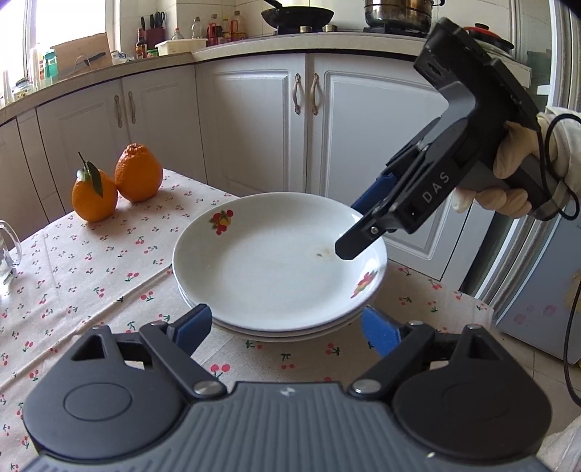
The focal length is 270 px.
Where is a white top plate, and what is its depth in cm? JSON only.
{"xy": [276, 261], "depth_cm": 25.1}
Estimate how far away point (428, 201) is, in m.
0.140
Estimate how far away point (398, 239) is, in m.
0.877
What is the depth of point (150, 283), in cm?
24.6
